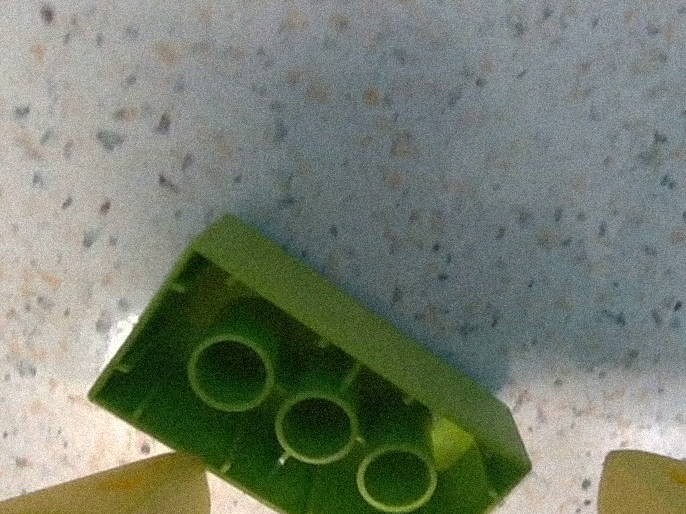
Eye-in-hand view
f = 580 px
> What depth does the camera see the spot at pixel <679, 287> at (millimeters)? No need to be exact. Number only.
104
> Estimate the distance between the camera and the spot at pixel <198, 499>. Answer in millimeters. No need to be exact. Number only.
92
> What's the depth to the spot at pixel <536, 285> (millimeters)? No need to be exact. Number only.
106
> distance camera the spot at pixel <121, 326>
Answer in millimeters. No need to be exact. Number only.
113
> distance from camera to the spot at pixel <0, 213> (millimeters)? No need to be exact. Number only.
108
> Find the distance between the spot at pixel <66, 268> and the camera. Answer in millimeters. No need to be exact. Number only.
110
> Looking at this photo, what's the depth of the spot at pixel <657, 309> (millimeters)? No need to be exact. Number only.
106
